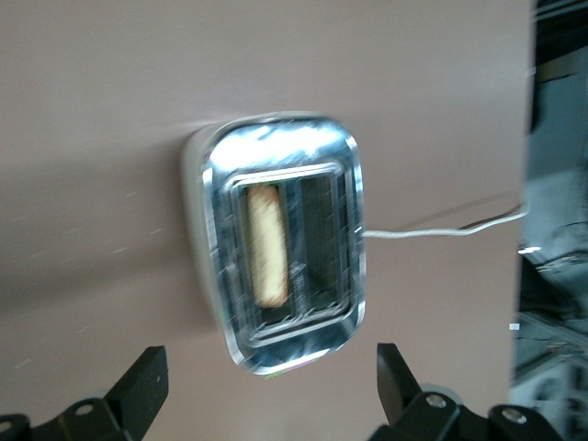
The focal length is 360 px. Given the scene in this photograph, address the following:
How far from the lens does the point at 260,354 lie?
0.350m

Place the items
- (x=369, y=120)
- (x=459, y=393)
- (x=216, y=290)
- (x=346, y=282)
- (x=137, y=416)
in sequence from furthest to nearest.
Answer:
(x=459, y=393)
(x=369, y=120)
(x=346, y=282)
(x=216, y=290)
(x=137, y=416)

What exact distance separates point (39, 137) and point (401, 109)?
0.488 metres

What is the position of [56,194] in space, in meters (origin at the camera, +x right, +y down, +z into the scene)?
(-0.274, -0.032, 0.403)

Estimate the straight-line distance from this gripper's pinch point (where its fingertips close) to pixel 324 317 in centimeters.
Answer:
21.6

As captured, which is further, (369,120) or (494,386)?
(494,386)

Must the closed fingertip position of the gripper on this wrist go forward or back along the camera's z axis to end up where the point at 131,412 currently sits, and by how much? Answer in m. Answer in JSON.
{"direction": "back", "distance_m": 0.047}

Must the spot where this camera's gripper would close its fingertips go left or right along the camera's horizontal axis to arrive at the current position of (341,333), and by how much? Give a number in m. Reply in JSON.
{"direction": "right", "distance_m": 0.059}

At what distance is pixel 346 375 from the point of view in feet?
2.067

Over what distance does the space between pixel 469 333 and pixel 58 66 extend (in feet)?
2.683

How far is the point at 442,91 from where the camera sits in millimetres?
584

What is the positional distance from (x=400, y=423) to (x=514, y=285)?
0.808 metres

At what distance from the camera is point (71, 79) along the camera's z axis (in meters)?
0.386

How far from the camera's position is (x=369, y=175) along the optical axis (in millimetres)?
562

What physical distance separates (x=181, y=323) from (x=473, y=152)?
1.863 ft

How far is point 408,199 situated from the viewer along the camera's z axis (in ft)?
1.977

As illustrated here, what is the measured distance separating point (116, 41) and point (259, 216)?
270 mm

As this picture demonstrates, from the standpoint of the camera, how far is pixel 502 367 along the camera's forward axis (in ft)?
2.647

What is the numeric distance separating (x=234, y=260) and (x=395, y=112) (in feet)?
1.250

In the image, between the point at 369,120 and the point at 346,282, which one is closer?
the point at 346,282

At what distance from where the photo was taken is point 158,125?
0.430 metres

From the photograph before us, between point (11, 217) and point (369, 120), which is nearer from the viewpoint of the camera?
point (11, 217)

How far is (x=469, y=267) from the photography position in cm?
69.5

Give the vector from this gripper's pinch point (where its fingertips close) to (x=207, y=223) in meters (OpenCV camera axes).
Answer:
(-0.065, -0.058, 0.139)

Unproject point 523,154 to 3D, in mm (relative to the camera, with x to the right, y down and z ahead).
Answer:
(444, -132, 689)

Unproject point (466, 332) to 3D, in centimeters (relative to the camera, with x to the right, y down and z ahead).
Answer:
(35.2, 22.8, 73.1)

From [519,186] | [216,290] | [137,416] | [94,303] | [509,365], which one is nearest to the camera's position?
[137,416]
